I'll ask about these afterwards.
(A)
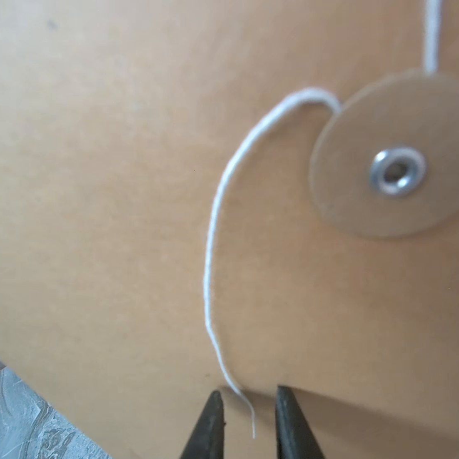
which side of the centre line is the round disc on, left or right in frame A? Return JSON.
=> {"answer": "right"}
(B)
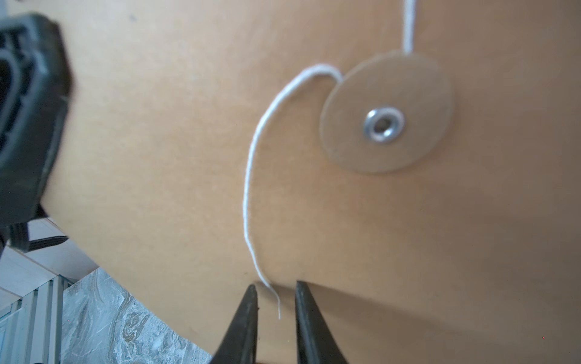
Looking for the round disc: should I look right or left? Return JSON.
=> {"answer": "right"}
